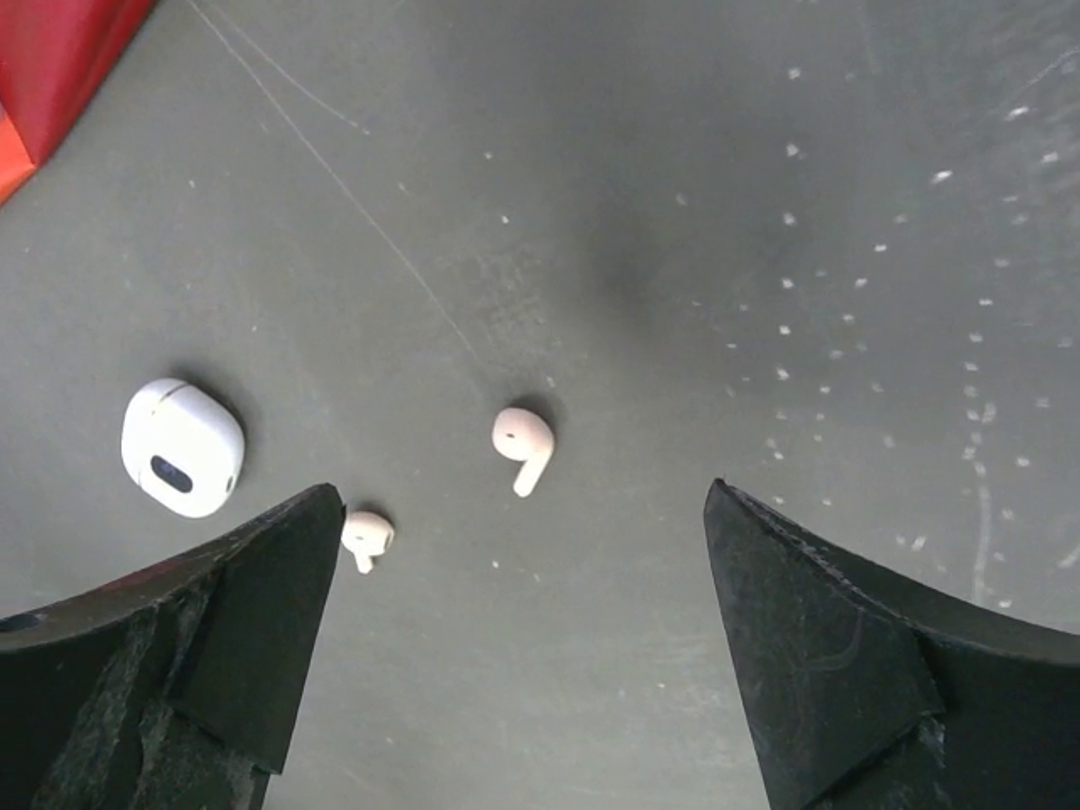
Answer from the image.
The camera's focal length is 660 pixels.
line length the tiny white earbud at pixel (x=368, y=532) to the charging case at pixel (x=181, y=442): 0.074 m
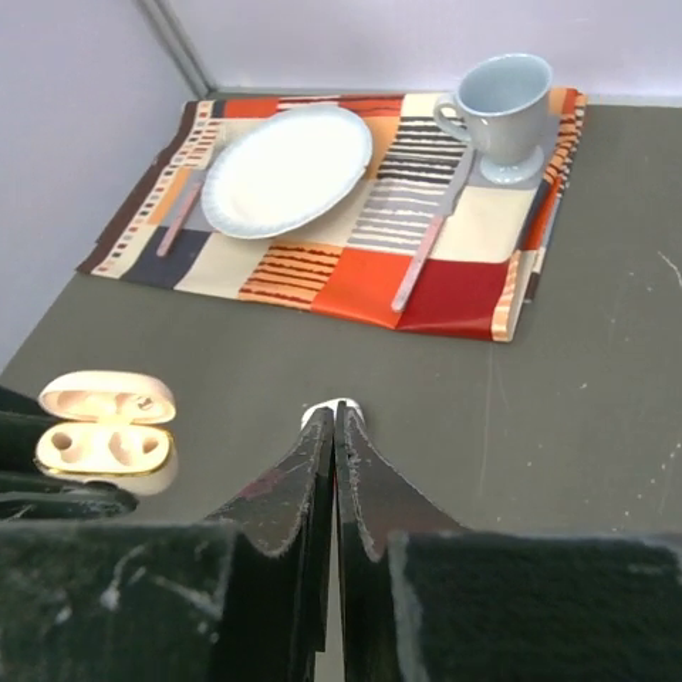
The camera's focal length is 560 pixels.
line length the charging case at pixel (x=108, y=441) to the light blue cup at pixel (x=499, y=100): 0.486 m
